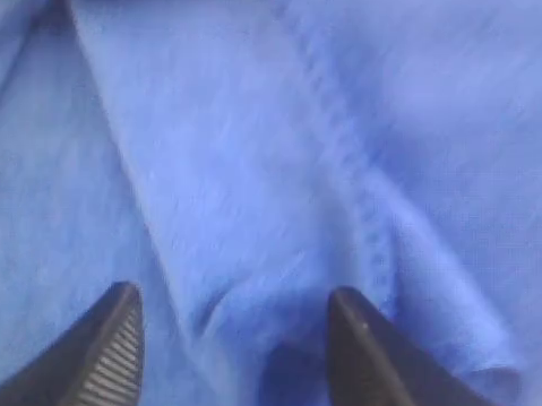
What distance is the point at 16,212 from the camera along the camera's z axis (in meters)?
0.208

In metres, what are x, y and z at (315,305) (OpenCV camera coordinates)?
(0.011, 0.026, 0.141)

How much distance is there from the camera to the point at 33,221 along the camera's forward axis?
20.4 centimetres

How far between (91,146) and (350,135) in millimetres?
94

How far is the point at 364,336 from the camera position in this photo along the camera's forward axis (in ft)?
0.314

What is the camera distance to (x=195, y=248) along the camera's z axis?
153 millimetres

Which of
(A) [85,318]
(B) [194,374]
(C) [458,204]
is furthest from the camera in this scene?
(B) [194,374]

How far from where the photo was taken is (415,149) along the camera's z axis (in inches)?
5.46

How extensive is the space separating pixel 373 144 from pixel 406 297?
1.52 inches

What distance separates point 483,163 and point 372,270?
36 mm

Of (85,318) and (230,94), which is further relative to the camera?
(230,94)

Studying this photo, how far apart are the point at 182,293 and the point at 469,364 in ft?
0.237

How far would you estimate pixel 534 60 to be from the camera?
127mm

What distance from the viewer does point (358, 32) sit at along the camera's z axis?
0.144m

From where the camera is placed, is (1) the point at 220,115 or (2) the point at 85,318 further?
(1) the point at 220,115

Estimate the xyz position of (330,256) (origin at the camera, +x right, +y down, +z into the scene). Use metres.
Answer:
(0.015, 0.013, 0.142)

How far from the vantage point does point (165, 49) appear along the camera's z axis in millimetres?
165

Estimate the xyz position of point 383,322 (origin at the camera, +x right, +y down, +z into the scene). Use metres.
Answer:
(0.020, 0.021, 0.101)

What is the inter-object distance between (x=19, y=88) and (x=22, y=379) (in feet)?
0.518

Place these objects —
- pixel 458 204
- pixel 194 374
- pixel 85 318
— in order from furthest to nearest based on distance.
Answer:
1. pixel 194 374
2. pixel 458 204
3. pixel 85 318

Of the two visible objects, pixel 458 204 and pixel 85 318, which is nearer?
pixel 85 318

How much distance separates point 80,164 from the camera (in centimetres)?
19.2
